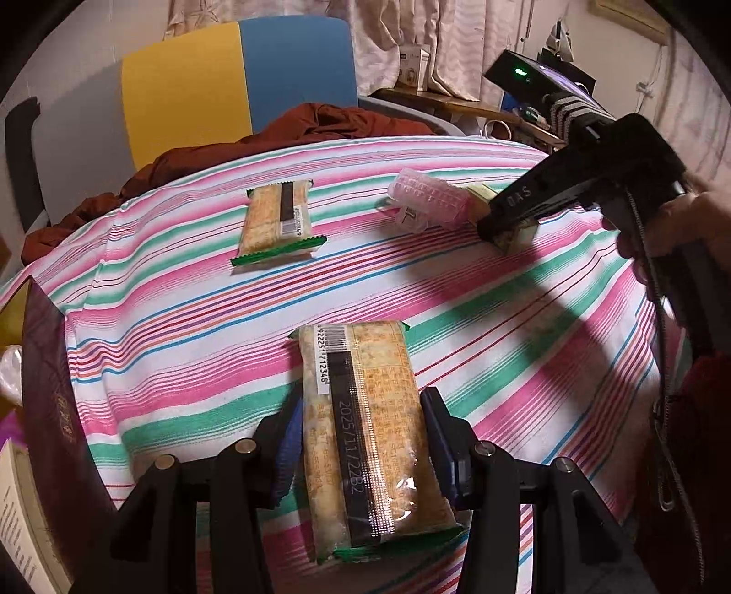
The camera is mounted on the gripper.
Input: What's the range from the camera to the surface at (505, 296)?
Output: ~7.0 inches.
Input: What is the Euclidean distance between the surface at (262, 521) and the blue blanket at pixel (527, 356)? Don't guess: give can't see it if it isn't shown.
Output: can't see it
Input: Which is closest to the camera between the long snack packet at pixel (361, 429) and the surface at (260, 402)? Don't guess: give can't see it if it isn't shown.
Output: The long snack packet at pixel (361, 429).
Input: Estimate the camera's range to the surface at (586, 235).
Output: ~10.3 inches.
Input: Does this frame include the rust-coloured cloth? True or false?
Output: True.
